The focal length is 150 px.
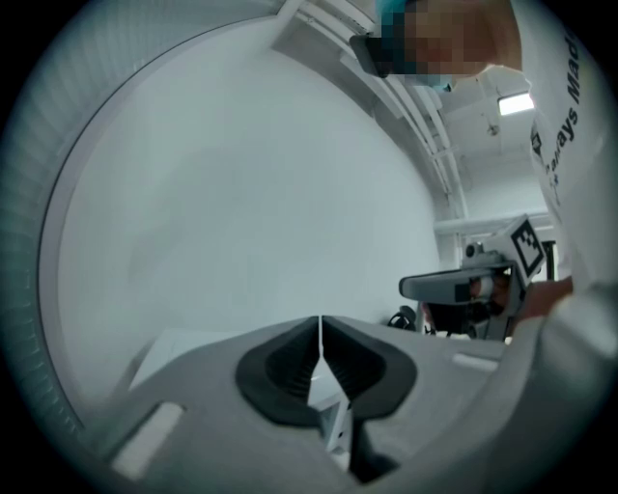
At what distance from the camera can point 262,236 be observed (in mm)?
486

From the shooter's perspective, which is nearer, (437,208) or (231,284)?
(231,284)

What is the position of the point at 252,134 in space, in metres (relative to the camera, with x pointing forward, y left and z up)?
(0.474, 0.246, 0.445)

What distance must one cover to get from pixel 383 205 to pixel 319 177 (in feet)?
2.038

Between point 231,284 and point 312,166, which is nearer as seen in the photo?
point 231,284

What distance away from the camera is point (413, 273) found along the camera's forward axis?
1341 mm

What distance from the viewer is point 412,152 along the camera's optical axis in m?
1.864

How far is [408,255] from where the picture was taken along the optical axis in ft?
4.167

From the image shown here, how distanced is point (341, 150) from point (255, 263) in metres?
0.816

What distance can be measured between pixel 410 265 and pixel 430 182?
230.1 centimetres

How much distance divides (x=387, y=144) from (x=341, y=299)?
1.622 meters

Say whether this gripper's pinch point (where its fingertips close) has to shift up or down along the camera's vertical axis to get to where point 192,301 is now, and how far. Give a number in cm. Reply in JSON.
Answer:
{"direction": "down", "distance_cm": 10.8}

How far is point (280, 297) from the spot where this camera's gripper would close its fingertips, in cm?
44.0

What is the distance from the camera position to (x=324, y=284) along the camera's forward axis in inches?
25.00

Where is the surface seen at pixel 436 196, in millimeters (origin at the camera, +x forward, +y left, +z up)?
(2433, -2563, 1036)

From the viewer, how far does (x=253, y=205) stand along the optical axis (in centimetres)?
47.3

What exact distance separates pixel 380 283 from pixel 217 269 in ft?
3.065

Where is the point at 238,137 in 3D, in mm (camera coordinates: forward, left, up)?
(439, 288, 410)

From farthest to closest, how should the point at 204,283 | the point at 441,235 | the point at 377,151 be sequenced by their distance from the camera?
the point at 441,235, the point at 377,151, the point at 204,283

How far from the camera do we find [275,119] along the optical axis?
54.1 cm

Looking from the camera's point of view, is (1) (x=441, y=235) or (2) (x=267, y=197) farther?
(1) (x=441, y=235)

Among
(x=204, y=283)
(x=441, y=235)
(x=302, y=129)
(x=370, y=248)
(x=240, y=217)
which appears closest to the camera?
(x=204, y=283)

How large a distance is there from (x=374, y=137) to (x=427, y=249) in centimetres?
160.9

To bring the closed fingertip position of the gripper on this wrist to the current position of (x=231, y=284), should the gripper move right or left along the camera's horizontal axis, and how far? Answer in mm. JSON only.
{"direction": "left", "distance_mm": 266}

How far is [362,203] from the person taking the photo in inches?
33.81

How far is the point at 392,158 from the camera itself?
1290 mm

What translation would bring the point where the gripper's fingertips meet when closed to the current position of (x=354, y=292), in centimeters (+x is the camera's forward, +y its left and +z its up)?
(64.4, -21.2, -20.2)
